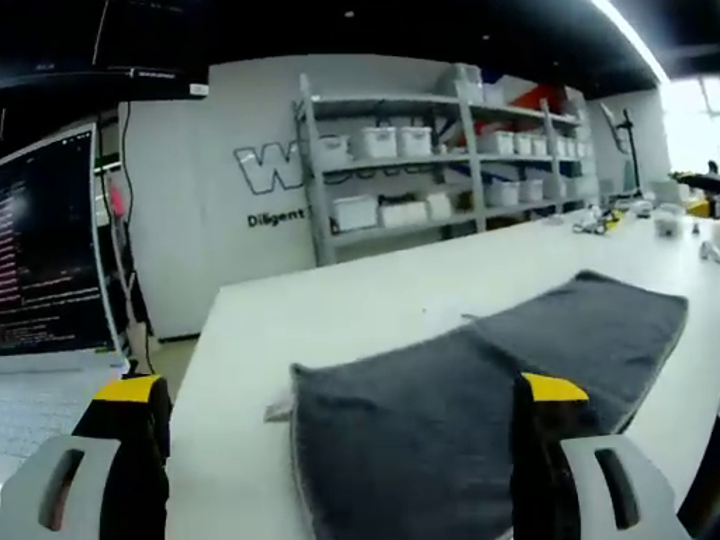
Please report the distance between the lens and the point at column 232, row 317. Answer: It's roughly 70.0 cm from the lens.
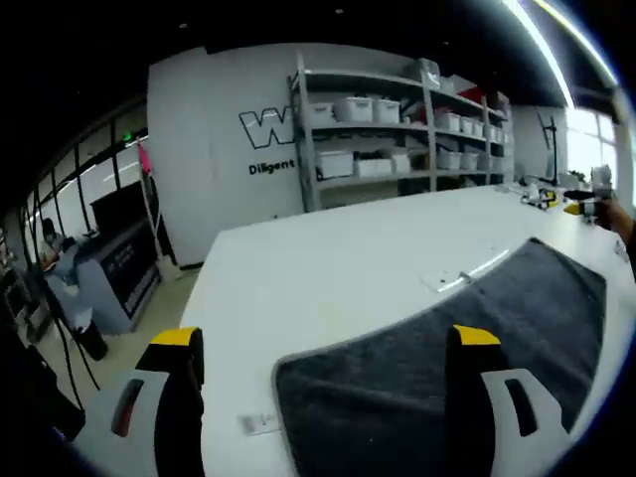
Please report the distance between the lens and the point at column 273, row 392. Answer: It's roughly 18.0 cm from the lens.
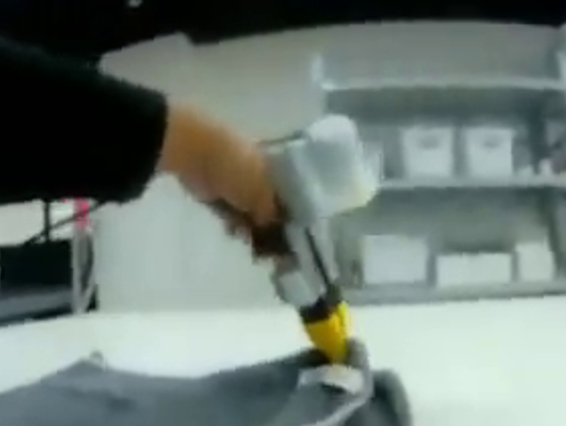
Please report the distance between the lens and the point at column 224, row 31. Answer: It's roughly 302.4 cm from the lens.
